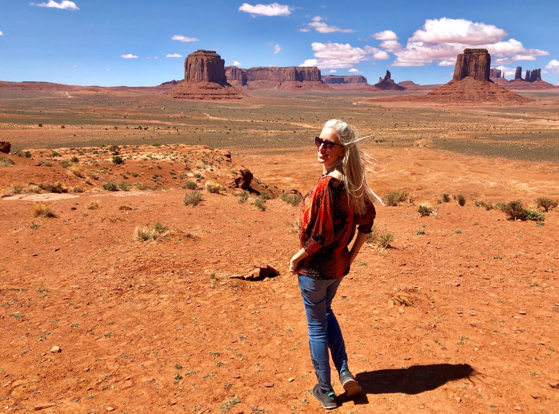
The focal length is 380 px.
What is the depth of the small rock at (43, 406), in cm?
313.3
